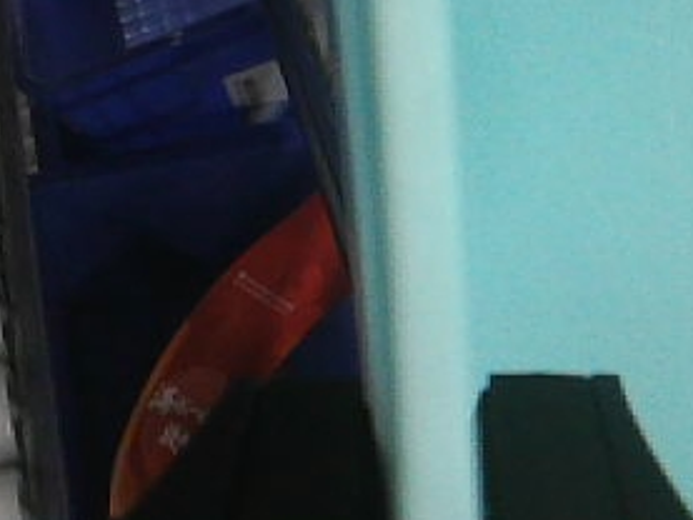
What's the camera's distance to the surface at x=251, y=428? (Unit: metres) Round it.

Looks like 0.11 m.

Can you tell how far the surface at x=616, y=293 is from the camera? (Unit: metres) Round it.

Close to 0.20 m.

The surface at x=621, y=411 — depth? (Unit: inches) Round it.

Approximately 4 in.

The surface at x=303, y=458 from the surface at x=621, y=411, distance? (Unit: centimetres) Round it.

About 3 cm, straight-line.

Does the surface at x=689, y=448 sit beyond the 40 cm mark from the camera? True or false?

False.

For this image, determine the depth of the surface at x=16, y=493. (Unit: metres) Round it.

About 0.43 m from the camera.

